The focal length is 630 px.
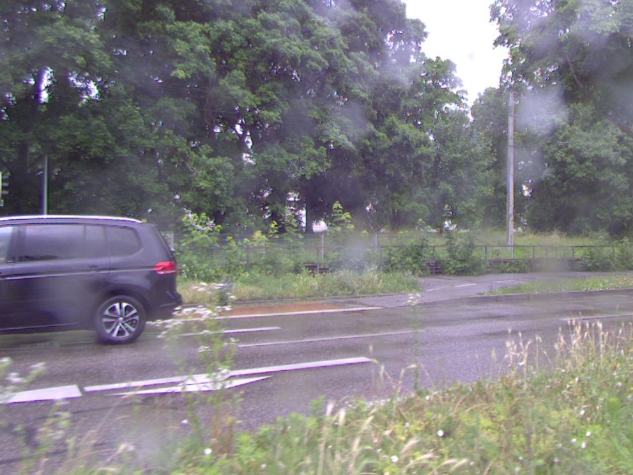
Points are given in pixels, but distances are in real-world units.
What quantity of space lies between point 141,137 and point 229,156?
5.81m

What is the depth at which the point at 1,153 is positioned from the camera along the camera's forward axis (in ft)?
94.5

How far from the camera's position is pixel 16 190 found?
98.6 feet

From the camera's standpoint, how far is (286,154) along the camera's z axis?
28.9m

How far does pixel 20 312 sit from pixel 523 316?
7560mm

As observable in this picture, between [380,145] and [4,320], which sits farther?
[380,145]

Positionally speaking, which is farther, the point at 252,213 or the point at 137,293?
the point at 252,213

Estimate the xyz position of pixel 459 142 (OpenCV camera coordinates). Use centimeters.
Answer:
(889, -563, 3798)

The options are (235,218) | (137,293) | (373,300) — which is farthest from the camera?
(235,218)

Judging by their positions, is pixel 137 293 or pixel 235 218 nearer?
pixel 137 293

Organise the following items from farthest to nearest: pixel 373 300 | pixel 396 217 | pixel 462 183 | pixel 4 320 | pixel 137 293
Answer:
pixel 396 217 → pixel 462 183 → pixel 373 300 → pixel 137 293 → pixel 4 320

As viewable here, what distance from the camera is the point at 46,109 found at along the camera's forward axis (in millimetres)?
25008

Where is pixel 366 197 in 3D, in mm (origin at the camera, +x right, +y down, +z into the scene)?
(2791, -2105, 34292)

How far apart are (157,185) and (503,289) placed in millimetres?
16155

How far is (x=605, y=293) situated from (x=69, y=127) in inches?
744

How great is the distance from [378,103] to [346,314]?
85.4ft

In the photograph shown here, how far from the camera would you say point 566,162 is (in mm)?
36552

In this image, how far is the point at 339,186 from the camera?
3579cm

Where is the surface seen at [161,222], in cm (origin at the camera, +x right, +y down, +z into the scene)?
(-632, -62, 2682)

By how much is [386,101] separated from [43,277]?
29.2 m

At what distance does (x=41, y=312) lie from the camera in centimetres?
829

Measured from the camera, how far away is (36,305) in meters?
8.22

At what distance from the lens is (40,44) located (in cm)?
2219
